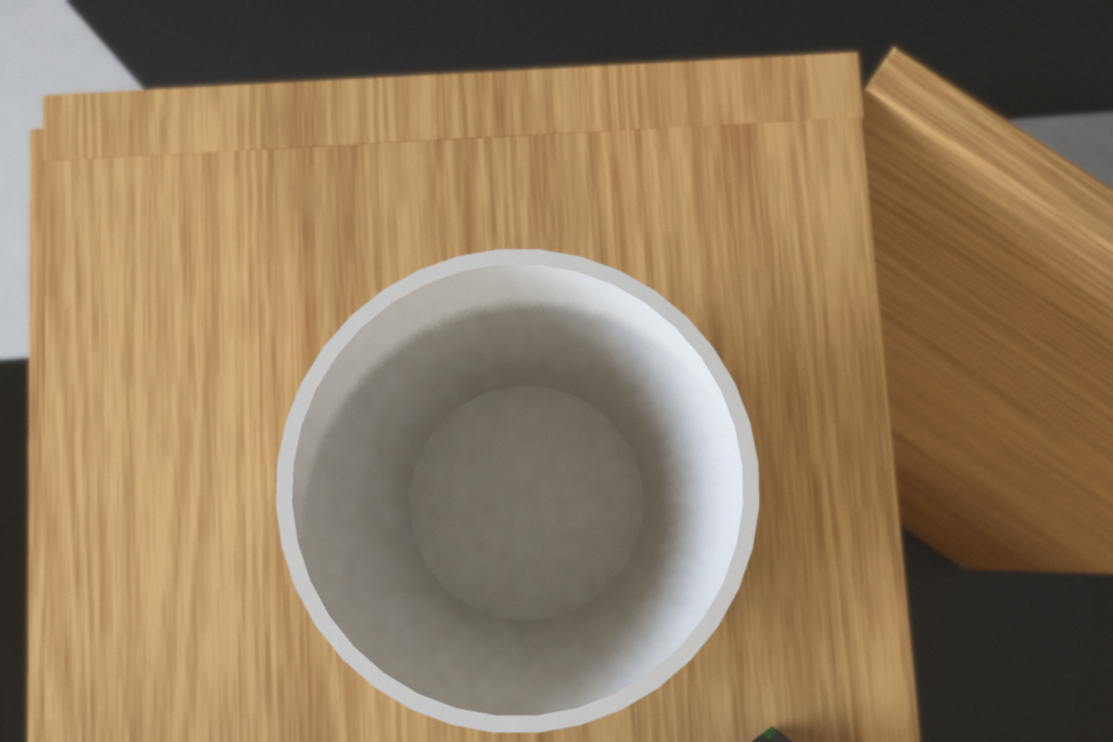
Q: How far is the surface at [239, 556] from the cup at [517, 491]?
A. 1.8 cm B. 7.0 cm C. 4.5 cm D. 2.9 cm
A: B. 7.0 cm
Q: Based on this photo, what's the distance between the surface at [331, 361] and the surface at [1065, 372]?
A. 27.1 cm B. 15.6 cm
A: A. 27.1 cm
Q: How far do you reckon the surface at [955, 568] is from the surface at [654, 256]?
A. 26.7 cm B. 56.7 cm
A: B. 56.7 cm
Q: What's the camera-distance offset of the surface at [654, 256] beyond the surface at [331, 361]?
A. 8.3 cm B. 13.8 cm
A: A. 8.3 cm
